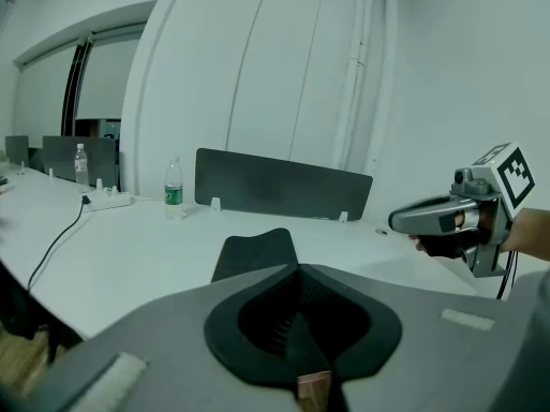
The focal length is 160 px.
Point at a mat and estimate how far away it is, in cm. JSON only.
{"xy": [254, 249], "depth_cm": 44.7}
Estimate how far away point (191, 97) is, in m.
0.591
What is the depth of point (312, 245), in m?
0.544
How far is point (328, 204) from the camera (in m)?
0.745
